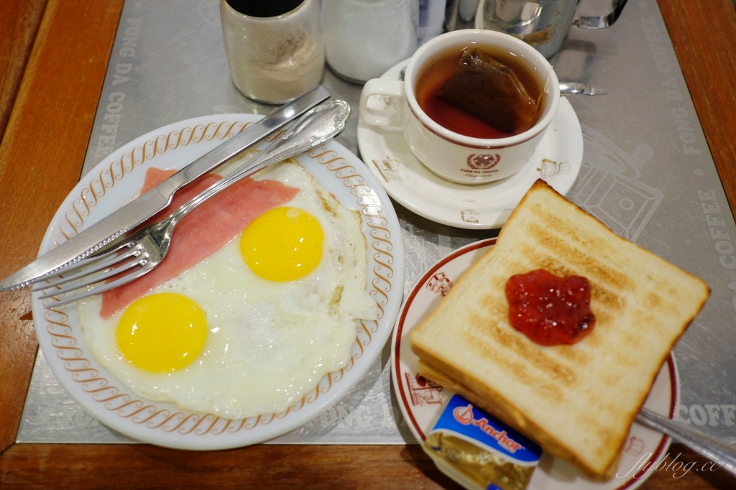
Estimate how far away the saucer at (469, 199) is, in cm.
36.5
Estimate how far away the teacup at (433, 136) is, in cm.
34.3
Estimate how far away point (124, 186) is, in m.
0.315
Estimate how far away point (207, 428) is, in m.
0.315
